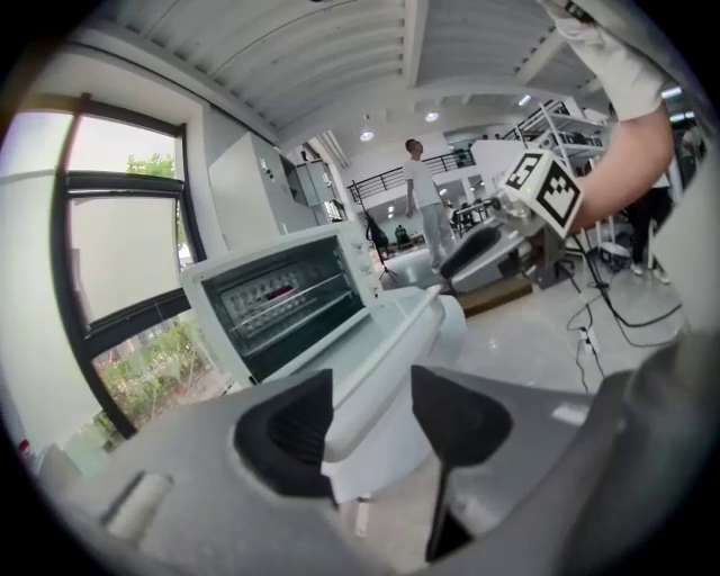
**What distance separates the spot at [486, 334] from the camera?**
about 110.3 cm

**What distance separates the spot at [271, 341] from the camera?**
about 30.3 cm

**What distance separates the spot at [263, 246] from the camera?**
about 28.3 cm

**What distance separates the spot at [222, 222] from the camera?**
about 82.6 cm

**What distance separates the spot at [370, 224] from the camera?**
about 245.8 cm

